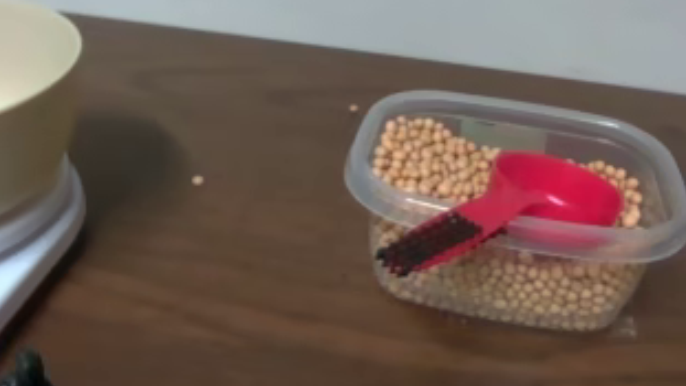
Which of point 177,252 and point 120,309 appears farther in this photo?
point 177,252

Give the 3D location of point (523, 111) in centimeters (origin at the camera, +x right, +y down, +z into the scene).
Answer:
(9.9, -4.5, 38.4)

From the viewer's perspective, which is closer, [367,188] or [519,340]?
[367,188]

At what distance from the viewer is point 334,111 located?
524 millimetres

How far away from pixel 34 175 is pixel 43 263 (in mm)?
44

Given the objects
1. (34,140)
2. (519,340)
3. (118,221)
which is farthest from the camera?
(118,221)

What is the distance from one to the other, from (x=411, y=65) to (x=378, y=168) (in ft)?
0.91

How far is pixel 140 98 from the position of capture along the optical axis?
0.53m

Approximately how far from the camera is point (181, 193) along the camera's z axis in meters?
0.43

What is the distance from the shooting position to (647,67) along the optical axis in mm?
584

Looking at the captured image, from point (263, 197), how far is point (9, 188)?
147 millimetres

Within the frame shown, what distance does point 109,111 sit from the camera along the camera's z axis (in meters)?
0.50

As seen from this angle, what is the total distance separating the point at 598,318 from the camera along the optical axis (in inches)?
13.24

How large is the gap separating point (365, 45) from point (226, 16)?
0.406 feet

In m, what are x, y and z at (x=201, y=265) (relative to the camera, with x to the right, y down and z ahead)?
(-0.071, 0.037, 0.377)

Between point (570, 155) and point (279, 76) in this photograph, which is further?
point (279, 76)

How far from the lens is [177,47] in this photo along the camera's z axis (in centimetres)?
60.1

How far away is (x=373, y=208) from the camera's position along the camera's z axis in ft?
1.03

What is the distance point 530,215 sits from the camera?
1.017ft

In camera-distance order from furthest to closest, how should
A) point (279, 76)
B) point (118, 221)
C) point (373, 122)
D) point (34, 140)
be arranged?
point (279, 76), point (118, 221), point (373, 122), point (34, 140)

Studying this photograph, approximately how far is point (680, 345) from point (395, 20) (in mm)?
360

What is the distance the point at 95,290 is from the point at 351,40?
1.116ft

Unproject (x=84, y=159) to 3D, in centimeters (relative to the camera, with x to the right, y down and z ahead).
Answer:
(-15.7, -2.1, 45.2)
